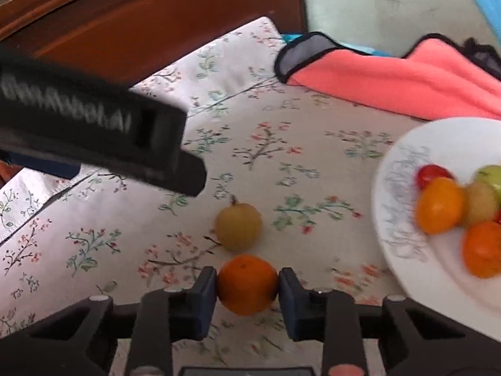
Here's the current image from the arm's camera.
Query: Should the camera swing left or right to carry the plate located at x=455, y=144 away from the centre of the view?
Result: Left
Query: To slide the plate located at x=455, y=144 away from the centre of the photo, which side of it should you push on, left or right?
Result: Left
